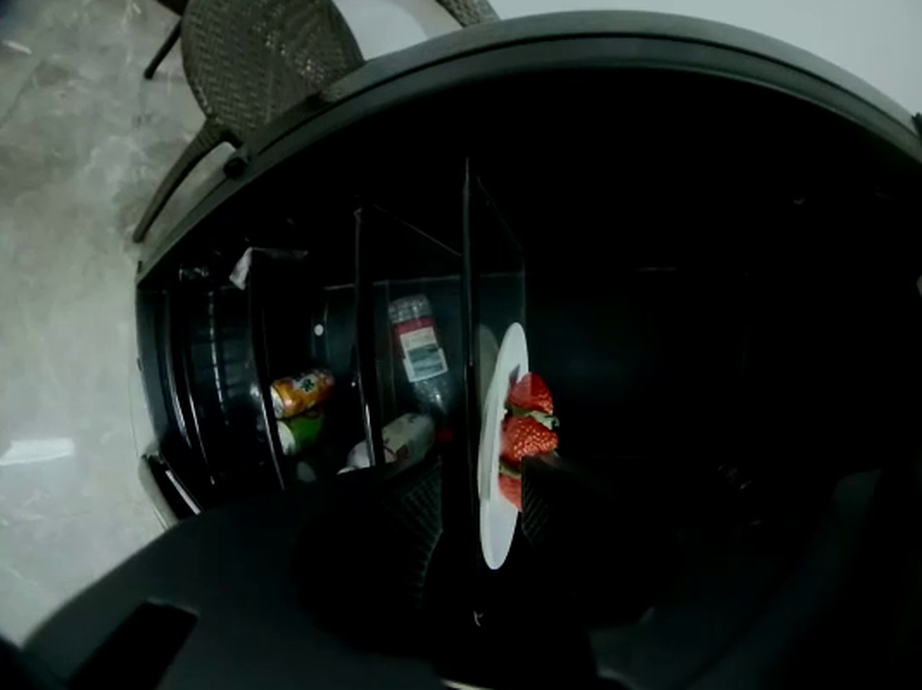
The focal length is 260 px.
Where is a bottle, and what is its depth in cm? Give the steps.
Pixel: (413, 314)
Endpoints: (406, 298), (439, 416)
Span in the image = sqrt((439 - 406)^2 + (416 - 298)^2) = 123 px
Physical span: about 18.7 cm
Depth = focal length * physical span / span in the image = 260 * 18.7 / 123 = 39.5 cm
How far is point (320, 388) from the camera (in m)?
0.408
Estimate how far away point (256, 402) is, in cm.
37.3
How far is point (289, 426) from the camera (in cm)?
34.9
